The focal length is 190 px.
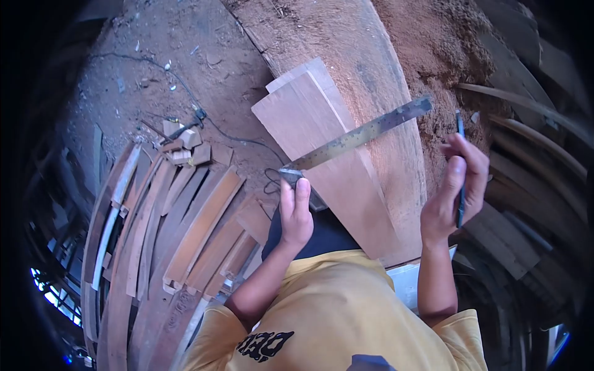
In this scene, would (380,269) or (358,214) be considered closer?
(358,214)

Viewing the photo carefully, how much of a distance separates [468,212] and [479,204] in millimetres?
17

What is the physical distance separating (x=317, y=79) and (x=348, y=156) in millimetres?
123

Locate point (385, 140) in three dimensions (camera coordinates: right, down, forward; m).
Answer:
(0.140, -0.098, 0.331)

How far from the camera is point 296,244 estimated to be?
1.080ft

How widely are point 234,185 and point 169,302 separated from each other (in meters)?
0.914

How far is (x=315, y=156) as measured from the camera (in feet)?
0.905

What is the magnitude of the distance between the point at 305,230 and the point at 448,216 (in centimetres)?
22.4

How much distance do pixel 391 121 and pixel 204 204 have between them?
3.754 ft

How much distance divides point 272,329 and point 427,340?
0.221m

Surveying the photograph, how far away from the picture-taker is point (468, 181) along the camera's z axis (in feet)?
0.540

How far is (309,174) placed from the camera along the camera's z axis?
0.300 m

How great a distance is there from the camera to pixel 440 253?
9.15 inches

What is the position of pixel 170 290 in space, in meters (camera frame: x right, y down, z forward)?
(-0.854, 0.592, 0.804)

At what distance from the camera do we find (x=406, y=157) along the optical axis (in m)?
0.350

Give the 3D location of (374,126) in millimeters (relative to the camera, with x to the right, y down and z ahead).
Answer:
(87, -91, 241)

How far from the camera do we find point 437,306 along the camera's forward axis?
0.264 metres

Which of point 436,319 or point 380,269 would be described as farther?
point 380,269

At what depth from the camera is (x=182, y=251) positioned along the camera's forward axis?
3.011 ft

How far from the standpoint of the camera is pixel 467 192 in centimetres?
16.8
